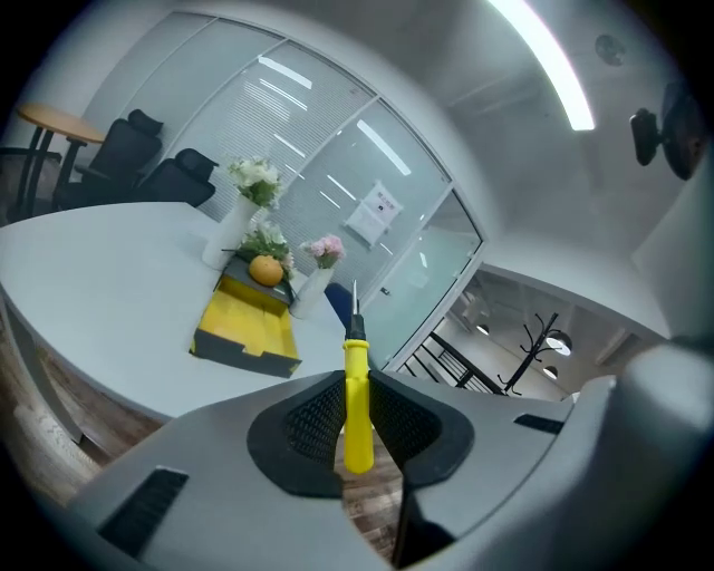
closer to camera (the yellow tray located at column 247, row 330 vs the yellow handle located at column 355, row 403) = yellow handle
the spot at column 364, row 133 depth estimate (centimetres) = 112.3
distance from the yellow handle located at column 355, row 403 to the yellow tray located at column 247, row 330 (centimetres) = 33.5
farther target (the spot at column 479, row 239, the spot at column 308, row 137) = spot at column 479, row 239
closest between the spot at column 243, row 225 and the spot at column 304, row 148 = spot at column 243, row 225
